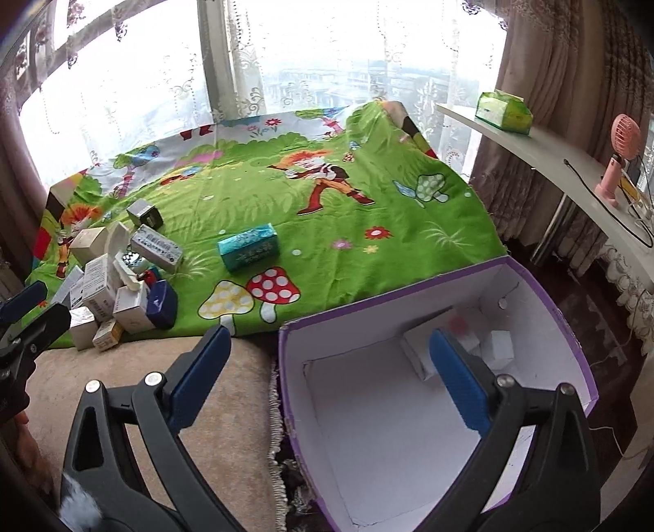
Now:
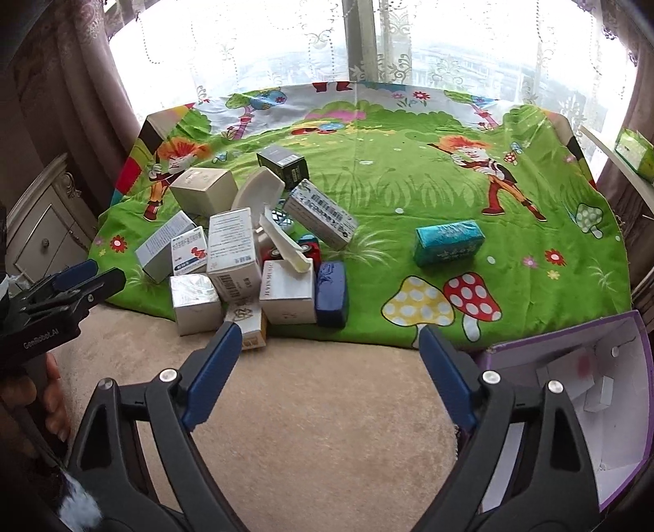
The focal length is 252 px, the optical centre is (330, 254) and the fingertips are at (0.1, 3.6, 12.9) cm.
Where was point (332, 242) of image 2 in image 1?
[166, 267]
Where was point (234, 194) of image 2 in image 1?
[104, 245]
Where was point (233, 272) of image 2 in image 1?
[95, 296]
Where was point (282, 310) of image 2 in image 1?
[128, 319]
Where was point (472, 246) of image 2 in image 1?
[267, 245]
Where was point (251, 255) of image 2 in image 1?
[104, 284]
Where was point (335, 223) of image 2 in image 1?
[164, 252]
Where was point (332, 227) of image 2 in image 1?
[161, 256]
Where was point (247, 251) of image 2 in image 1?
[102, 282]
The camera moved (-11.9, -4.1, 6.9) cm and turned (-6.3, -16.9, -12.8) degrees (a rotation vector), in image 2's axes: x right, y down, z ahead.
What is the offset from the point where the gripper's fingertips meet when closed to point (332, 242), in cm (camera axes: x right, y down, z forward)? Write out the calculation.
In image 1: (166, 267)
Lens distortion: too large to triangulate
Depth by eye ~ 24.8 cm
Right of the camera = (x - centre x) * depth / focal length = (332 - 330) * 24.8 / 252 = 0.2 cm
Down from the camera = (y - centre y) * depth / focal length = (242 - 254) * 24.8 / 252 = -1.2 cm
Offset = (right, down, depth) - fingertips = (0.2, -1.2, 24.8) - (0.1, 3.6, 12.9) = (0.1, -4.8, 11.9) cm
Between the fingers? no
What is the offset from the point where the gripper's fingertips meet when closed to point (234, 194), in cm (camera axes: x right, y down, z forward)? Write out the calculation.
In image 1: (104, 245)
Lens distortion: too large to triangulate
Depth by eye ~ 32.3 cm
Right of the camera ~ -13.4 cm
Down from the camera ~ -8.3 cm
Offset = (right, down, depth) - fingertips = (-13.4, -8.3, 32.3) - (0.1, 3.6, 12.9) = (-13.5, -11.9, 19.4) cm
Between the fingers? no
